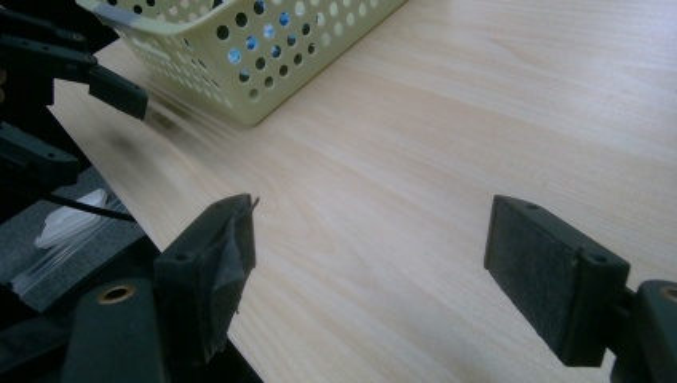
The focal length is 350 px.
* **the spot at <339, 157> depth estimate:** 21.8 cm
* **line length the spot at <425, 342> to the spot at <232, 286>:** 9.3 cm
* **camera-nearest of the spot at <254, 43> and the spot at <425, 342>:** the spot at <425, 342>
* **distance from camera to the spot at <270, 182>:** 21.9 cm
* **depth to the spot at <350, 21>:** 28.1 cm
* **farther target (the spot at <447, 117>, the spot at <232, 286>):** the spot at <447, 117>
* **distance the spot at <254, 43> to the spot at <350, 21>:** 9.3 cm
